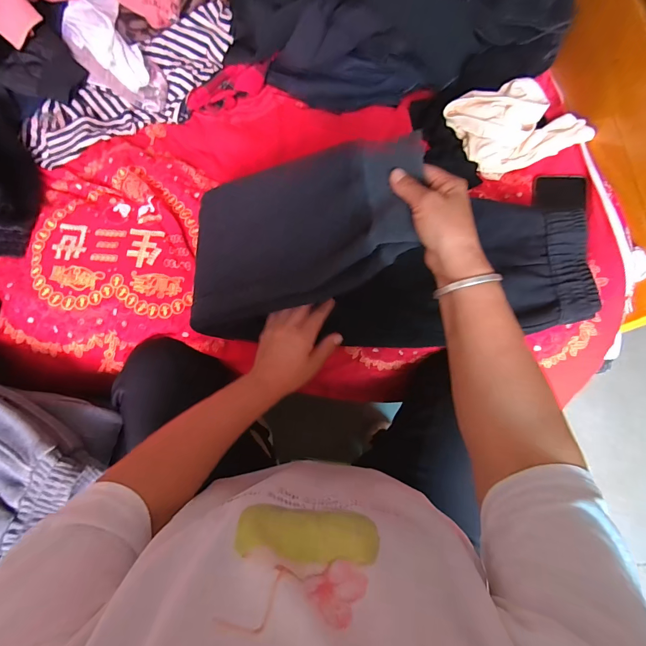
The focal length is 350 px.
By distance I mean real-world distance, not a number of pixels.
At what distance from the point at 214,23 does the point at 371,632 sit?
35.39 inches

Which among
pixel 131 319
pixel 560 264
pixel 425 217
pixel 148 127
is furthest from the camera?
pixel 148 127

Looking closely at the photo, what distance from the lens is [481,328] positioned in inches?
12.88

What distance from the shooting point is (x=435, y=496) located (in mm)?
450

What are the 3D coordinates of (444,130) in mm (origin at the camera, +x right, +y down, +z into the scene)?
(219, -347, 629)

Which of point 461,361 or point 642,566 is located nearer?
point 461,361

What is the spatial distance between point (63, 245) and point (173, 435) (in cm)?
40.3

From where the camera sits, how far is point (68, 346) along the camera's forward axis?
53.6cm

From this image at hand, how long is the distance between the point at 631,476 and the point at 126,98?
1508 mm

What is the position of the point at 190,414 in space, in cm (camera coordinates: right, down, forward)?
(-14.5, 10.0, 38.1)

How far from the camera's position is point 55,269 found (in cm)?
54.2

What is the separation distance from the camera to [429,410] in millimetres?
497

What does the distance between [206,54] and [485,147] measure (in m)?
0.556

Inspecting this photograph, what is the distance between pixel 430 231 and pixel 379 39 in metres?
0.511

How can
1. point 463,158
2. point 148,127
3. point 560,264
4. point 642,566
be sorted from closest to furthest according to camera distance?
point 560,264 → point 463,158 → point 148,127 → point 642,566

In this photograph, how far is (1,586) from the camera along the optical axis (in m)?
0.223

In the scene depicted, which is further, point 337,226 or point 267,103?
point 267,103

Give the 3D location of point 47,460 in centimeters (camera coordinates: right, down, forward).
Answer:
(-32.4, 16.2, 41.0)

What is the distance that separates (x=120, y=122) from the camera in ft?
2.217

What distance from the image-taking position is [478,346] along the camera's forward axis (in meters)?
0.327

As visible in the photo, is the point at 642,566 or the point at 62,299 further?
the point at 642,566

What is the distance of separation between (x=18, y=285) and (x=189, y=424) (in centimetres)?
40.1

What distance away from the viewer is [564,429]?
29.2 centimetres
